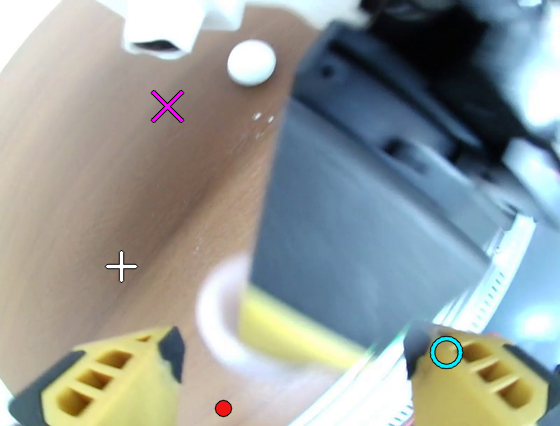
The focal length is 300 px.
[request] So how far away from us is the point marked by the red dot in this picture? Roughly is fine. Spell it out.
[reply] Two hundred fifty millimetres.
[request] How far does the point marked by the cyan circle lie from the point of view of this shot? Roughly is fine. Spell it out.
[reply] Sixty-two millimetres.
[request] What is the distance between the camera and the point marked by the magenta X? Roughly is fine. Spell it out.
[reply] Two hundred eighty-four millimetres.
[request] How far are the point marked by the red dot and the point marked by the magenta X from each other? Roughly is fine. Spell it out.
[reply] Three hundred thirty millimetres.
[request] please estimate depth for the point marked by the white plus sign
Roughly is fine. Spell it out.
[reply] Two hundred sixty-one millimetres.
